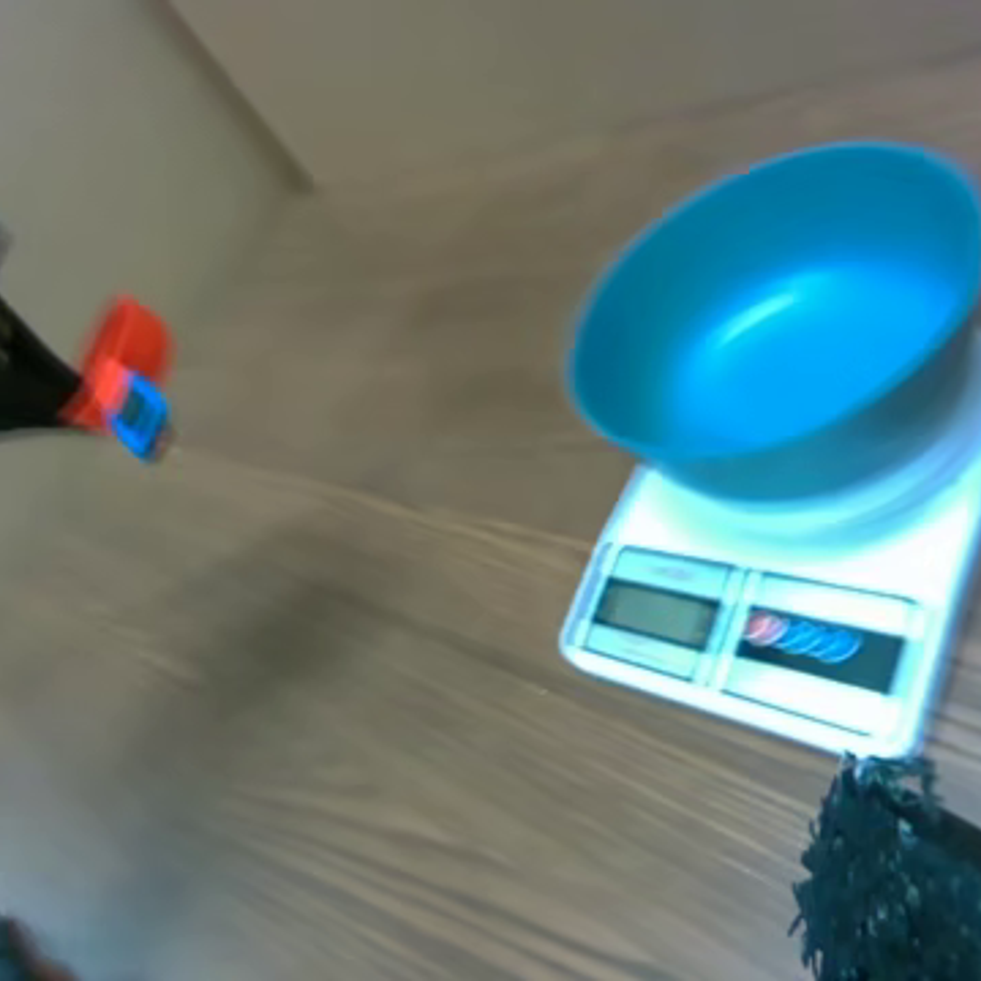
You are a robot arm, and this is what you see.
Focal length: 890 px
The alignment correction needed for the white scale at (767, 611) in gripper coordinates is 15cm to the right and 13cm down.
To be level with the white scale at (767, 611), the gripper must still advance 24cm.
